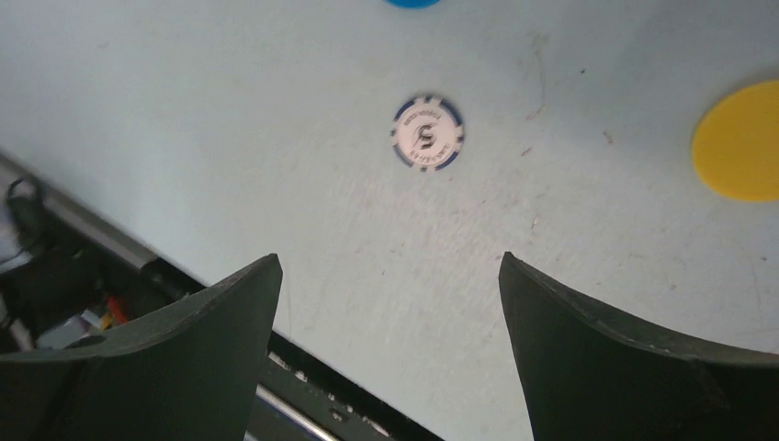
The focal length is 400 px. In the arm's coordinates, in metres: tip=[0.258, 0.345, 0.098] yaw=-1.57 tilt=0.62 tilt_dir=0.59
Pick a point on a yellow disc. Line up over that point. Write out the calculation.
Yellow disc: at (739, 140)
Where the gripper would land: (447, 195)
Error right in the image ≈ 0.125 m
Error up in the image ≈ 0.041 m
Image right, in the arm's axes = (cos(yaw), sin(yaw)) = (cos(-1.57), sin(-1.57)) = (0.001, -1.000)
Image up, in the arm's axes = (-sin(yaw), cos(yaw)) = (1.000, 0.001)
Move = error right × image right + error up × image up = 0.125 × (0.001, -1.000) + 0.041 × (1.000, 0.001) = (0.041, -0.125) m
New position = tip + move = (0.258, 0.345) + (0.041, -0.125) = (0.299, 0.220) m
Length of the move = √(0.041² + (-0.125)²) = 0.132 m
Already lined up (within 0.02 m)? 0.132 ≥ 0.02, so no
